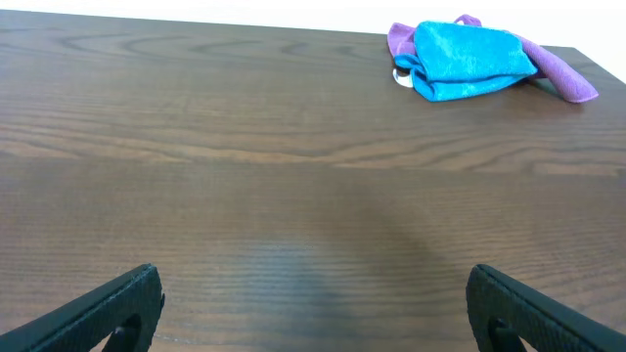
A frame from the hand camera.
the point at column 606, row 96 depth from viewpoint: 0.471 meters
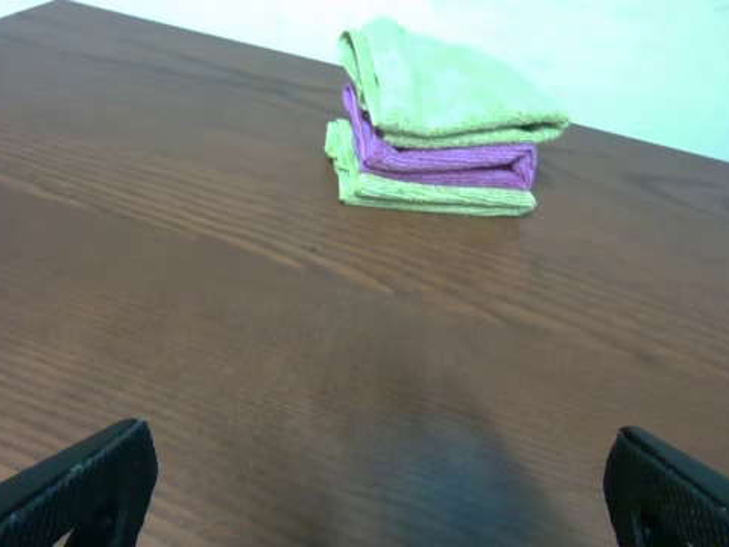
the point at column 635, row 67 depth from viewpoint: 0.525 meters
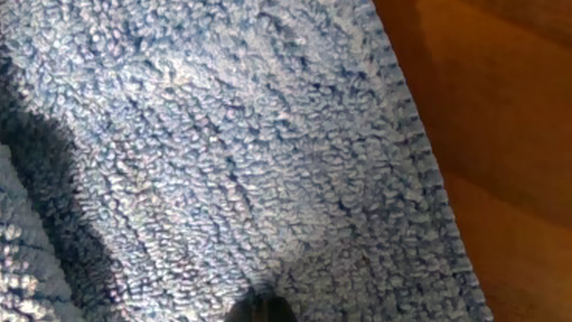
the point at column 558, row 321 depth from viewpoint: 0.090 meters
